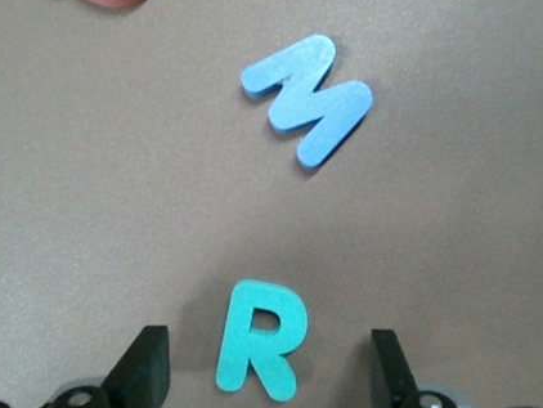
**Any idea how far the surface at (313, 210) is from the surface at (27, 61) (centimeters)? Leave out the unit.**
10.8

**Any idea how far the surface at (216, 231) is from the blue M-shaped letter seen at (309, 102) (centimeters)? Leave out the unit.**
5.1

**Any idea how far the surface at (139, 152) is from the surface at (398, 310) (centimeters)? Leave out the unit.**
9.9

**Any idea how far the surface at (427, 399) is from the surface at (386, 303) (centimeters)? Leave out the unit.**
4.8

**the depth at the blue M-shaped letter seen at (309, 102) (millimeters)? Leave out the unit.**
156

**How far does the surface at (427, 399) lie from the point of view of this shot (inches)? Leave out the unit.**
4.5

